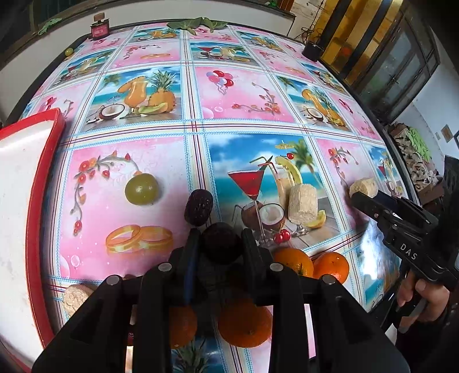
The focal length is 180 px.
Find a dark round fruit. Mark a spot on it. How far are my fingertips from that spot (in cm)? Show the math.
Where the fingertips would meet: pixel (220, 234), depth ≈ 13.1 cm
Dark round fruit: pixel (221, 242), depth ≈ 10.9 cm
Ahead = object depth - fingertip depth = 10.9 - 13.1 = -2.2 cm
Right of the fingertips ≈ 0.1 cm
Down from the fingertips ≈ 0.0 cm
Distance = √(ahead² + right² + down²) = √((-2.2)² + 0.1² + 0.0²) = 2.2 cm
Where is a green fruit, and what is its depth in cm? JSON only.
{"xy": [141, 189], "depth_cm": 11.8}
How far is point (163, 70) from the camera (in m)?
0.21
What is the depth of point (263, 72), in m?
0.26
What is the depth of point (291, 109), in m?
0.23
